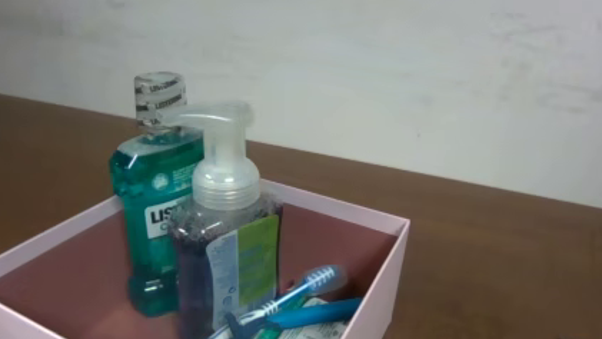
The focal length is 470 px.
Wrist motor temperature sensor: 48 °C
Prompt: How far away from the viewer does point (446, 22) sit?
Response: Its depth is about 0.56 meters.

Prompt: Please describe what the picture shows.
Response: An open pink box on a brown surface holds a green mouthwash bottle, a foam pump bottle, a toothbrush and other small items, with a pale wall behind it.

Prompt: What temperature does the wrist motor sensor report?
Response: 48 °C

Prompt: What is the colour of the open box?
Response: Light pink

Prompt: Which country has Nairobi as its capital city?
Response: Kenya

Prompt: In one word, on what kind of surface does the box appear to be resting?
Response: Table

Prompt: If I drew a straight line from the green mouthwash bottle at pixel (149, 209) to point (292, 17), how long would it be?
Response: Approximately 0.39 meters.

